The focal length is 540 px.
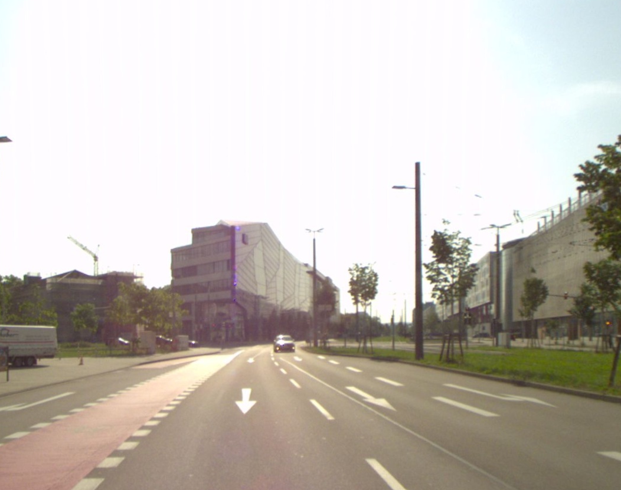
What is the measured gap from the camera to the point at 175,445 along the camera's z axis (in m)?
7.59

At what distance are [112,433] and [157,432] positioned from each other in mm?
776

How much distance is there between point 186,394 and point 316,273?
139ft

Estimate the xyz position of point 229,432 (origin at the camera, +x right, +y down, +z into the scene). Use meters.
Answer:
(-1.39, 3.16, 8.62)

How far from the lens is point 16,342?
2392cm

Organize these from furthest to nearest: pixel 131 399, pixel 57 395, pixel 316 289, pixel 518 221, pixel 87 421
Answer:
pixel 316 289 > pixel 518 221 > pixel 57 395 > pixel 131 399 > pixel 87 421

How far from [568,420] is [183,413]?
7.30m

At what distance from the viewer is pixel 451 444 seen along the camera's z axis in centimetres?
771

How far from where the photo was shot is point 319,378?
19.3m

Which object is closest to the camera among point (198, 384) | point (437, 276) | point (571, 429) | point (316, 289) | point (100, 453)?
point (100, 453)

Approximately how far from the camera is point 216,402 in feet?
41.5

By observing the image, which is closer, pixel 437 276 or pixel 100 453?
pixel 100 453

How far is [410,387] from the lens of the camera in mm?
15870

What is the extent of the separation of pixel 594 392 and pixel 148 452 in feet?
33.7

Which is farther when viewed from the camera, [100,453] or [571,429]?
[571,429]

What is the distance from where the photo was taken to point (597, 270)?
3667 centimetres

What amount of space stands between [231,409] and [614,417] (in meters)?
7.26

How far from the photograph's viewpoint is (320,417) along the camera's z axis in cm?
1027

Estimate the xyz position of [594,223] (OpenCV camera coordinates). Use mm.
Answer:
(6464, -360, 13906)

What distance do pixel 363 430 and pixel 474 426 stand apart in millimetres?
1953

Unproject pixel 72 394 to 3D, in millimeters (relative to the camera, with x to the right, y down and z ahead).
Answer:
(-7079, 4372, 14569)

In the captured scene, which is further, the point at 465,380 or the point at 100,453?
the point at 465,380

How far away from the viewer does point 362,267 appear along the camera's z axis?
36.1 meters
